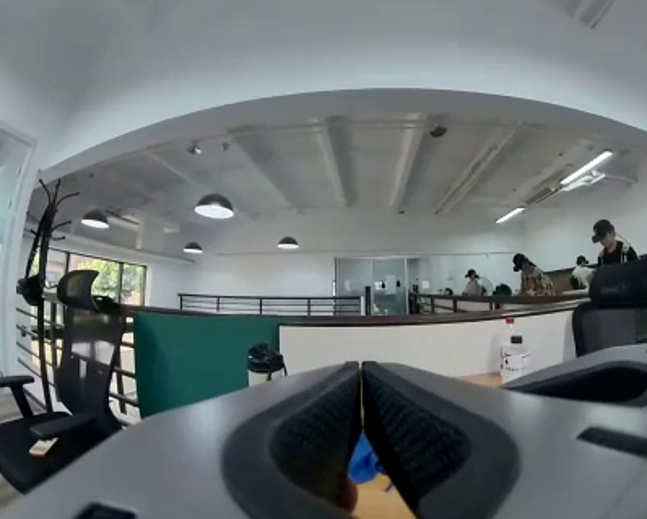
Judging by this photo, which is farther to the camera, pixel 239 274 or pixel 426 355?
pixel 239 274

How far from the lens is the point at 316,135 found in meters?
3.614

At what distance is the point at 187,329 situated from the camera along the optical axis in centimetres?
98.7

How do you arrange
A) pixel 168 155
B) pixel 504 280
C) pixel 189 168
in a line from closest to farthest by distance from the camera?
pixel 168 155 < pixel 189 168 < pixel 504 280

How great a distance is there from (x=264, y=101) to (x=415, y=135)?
2903 mm

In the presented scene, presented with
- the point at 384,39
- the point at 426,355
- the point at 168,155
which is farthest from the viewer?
the point at 168,155

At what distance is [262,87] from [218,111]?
0.306 metres

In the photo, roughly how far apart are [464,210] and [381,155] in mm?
2986

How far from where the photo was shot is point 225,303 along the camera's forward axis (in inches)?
253.40

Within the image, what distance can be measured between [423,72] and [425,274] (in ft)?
16.618

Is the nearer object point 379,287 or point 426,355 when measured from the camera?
point 426,355

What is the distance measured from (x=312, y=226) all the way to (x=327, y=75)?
5013mm

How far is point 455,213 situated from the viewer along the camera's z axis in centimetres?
556.8

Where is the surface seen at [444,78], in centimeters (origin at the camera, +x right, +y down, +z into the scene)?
(63.9, -98.7, 102.9)

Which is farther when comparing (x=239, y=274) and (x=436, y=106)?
(x=239, y=274)

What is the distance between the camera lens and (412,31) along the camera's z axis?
1.115m

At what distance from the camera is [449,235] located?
217.20 inches

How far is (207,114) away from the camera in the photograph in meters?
1.312

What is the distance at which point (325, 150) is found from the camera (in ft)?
13.133

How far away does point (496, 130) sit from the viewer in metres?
2.942

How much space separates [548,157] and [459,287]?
3462 millimetres

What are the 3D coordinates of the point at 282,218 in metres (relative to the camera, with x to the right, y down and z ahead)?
(-1.096, -1.059, 6.353)

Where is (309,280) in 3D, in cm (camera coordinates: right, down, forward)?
(-34.7, 52.7, 609.2)
